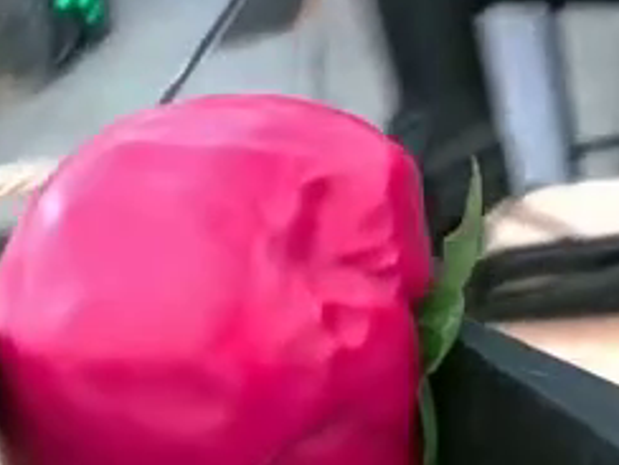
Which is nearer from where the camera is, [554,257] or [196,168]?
[196,168]

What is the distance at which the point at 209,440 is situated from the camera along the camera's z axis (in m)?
0.09

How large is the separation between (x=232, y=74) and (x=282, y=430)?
389.5cm

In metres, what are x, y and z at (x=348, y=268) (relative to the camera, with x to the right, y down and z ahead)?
(0.004, 0.004, 0.097)

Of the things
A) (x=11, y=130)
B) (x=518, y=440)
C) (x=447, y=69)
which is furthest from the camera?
(x=11, y=130)

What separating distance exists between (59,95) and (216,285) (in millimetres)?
4615

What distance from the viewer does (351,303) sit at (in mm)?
94

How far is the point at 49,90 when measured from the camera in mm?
4519

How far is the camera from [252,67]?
12.763ft

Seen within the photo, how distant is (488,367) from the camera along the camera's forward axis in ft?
0.31

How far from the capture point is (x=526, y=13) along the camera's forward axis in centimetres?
113.7

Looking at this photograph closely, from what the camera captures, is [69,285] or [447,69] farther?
[447,69]

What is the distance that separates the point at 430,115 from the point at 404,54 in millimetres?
46

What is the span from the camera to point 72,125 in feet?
12.91

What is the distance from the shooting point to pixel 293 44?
3991 millimetres

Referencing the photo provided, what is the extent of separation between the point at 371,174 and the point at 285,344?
2.4cm

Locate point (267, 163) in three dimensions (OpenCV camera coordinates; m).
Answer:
(-0.005, -0.008, 0.098)

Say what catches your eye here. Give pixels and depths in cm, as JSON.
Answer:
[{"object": "apple", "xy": [209, 346], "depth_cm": 8.8}]
